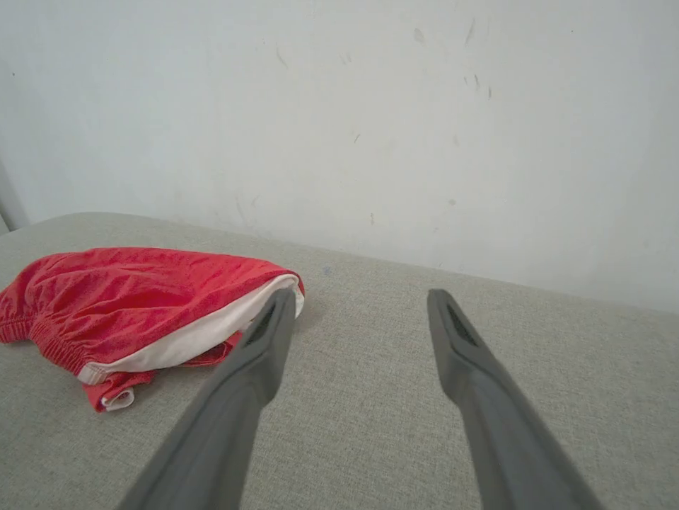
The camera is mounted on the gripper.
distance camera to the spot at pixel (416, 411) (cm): 22.7
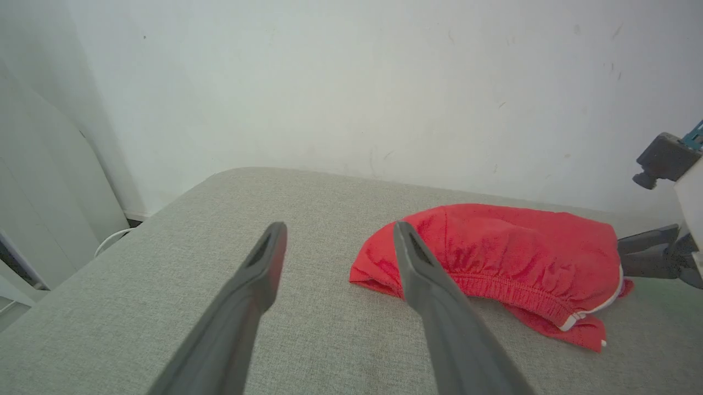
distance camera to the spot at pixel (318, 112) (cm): 59.8
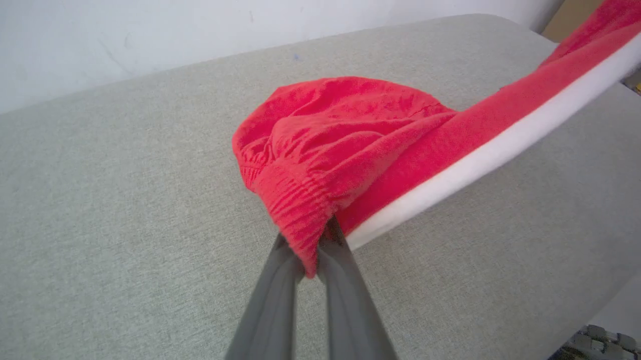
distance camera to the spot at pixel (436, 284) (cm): 19.8
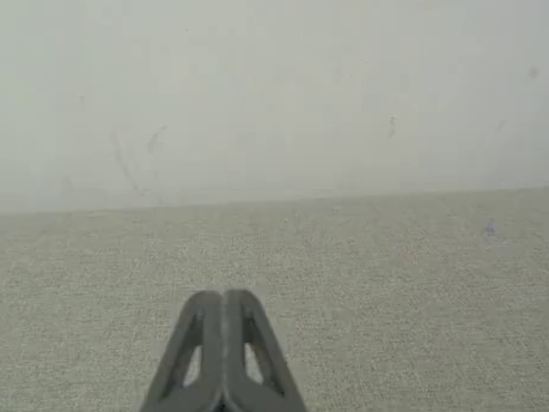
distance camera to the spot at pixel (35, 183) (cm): 59.6
